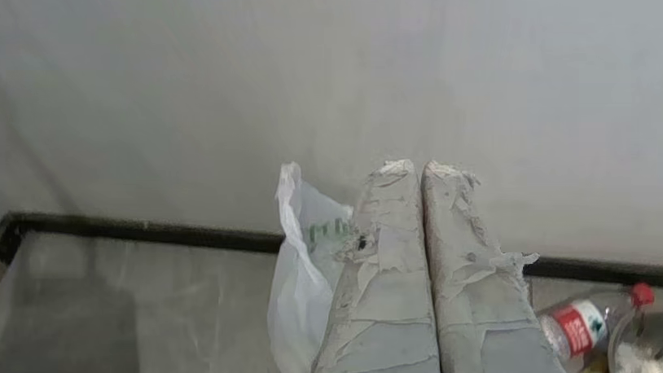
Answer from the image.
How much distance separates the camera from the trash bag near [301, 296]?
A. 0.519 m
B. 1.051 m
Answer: A
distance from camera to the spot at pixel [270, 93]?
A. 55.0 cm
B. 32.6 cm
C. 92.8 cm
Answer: A
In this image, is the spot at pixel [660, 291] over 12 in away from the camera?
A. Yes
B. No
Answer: A
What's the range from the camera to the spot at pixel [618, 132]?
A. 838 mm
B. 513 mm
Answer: B
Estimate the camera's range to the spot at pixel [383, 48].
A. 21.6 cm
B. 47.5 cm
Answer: B
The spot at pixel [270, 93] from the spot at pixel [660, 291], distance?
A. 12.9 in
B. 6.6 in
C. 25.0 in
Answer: C
